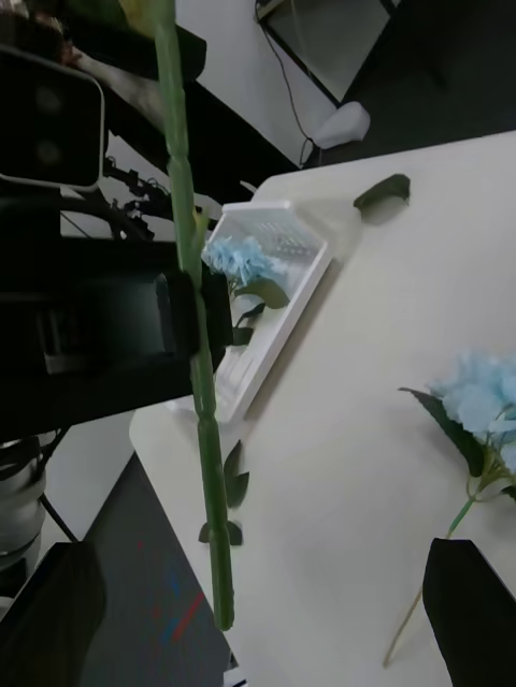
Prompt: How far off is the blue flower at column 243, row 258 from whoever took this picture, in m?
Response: about 0.703 m

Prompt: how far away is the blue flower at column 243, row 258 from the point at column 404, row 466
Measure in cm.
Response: about 41.6 cm

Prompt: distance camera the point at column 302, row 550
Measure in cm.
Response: about 49.3 cm

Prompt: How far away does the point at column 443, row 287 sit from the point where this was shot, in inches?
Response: about 19.6 in

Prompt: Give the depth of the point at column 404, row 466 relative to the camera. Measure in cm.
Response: about 43.9 cm

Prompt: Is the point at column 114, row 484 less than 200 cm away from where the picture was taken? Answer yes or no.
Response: no

